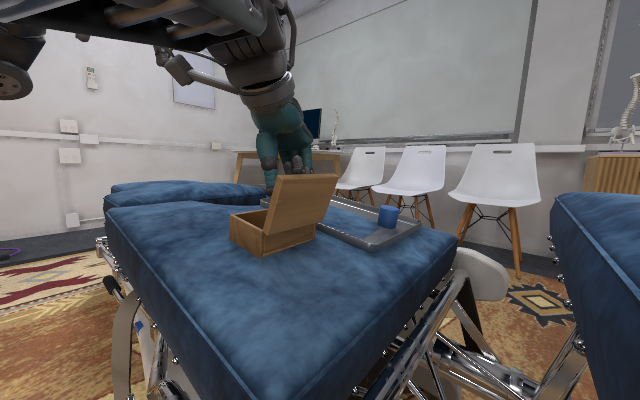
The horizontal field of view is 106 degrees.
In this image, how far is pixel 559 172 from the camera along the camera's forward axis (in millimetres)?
1696

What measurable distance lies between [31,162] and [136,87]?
1.02 m

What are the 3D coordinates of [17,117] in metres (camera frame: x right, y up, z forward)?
(-2.259, 0.616, 1.823)

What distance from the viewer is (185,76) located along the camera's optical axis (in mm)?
260

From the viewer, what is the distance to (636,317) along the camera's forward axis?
0.332 feet

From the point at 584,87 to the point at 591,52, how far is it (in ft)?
0.66

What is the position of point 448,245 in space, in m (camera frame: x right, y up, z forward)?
(0.262, -0.093, 0.498)

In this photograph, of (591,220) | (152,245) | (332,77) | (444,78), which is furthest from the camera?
(332,77)

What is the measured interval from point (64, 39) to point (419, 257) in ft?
9.95

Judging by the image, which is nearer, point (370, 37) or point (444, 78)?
point (444, 78)

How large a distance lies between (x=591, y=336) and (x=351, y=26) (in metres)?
3.07

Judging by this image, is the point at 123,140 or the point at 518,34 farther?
the point at 123,140

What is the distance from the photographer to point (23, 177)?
187.8cm

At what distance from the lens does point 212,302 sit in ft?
0.79

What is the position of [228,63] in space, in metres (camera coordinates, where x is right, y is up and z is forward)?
(-0.095, 0.142, 0.255)

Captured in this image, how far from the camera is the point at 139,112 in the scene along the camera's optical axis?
237.6 cm

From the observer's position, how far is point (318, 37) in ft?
9.33

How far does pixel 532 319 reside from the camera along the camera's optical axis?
3.397 ft

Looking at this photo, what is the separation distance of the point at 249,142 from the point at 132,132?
4.266 feet

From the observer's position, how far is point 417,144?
2279mm

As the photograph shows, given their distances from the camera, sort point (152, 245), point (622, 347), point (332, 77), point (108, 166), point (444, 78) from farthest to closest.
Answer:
point (332, 77), point (108, 166), point (444, 78), point (152, 245), point (622, 347)

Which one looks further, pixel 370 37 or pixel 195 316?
pixel 370 37

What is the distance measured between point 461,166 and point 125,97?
3.10m
